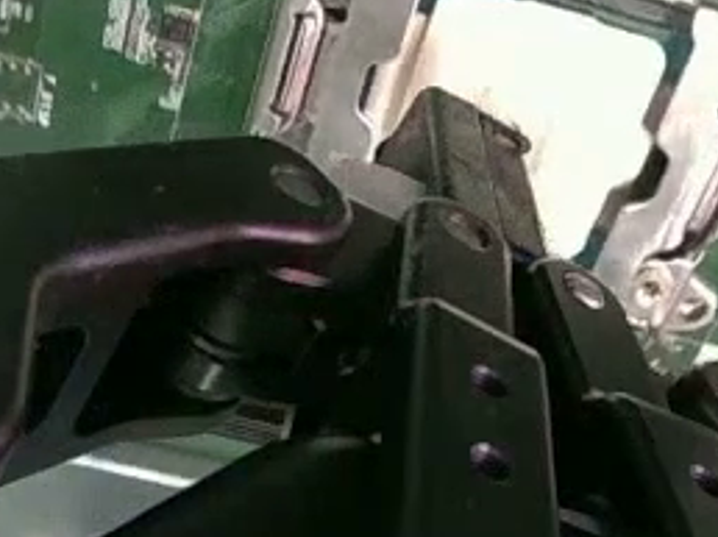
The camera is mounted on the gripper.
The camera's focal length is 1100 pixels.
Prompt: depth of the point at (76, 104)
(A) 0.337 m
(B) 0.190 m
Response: (B)

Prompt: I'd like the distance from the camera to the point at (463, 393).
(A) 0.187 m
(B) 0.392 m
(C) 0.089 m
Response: (C)

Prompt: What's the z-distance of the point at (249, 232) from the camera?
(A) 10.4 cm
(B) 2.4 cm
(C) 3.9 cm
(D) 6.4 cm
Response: (A)

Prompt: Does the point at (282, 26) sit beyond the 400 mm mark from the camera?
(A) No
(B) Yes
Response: (A)

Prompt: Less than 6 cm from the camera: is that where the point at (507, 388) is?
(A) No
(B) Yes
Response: (A)

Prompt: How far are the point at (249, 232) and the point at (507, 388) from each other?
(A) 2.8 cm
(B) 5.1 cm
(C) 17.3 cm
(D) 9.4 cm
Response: (A)

